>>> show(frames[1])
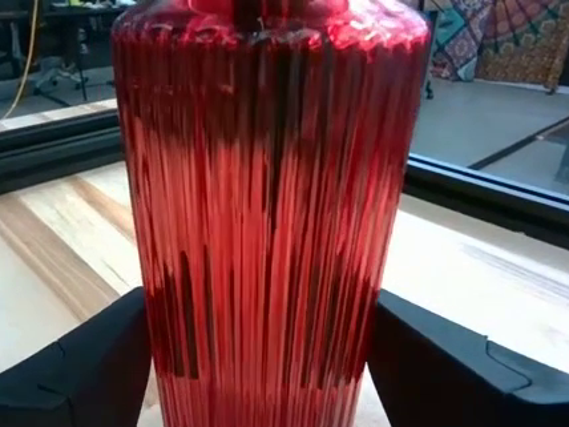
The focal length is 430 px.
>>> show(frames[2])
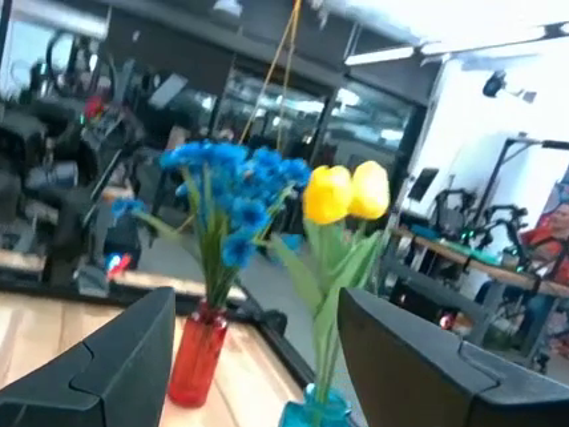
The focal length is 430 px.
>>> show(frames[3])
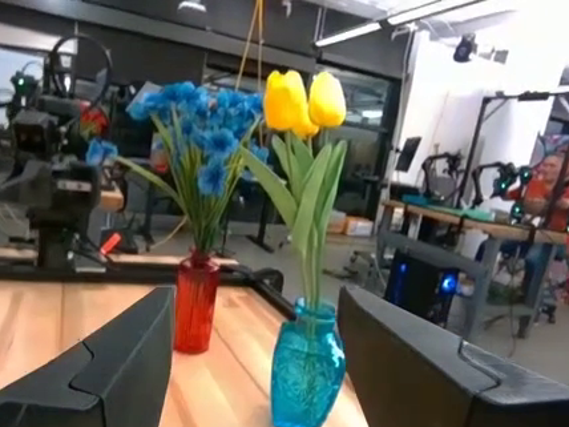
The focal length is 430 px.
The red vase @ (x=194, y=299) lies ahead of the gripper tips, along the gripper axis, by 15.0 in.
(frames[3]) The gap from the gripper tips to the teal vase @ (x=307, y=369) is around 12.1 in.
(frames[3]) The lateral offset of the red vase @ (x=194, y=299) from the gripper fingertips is 2.0 in left.
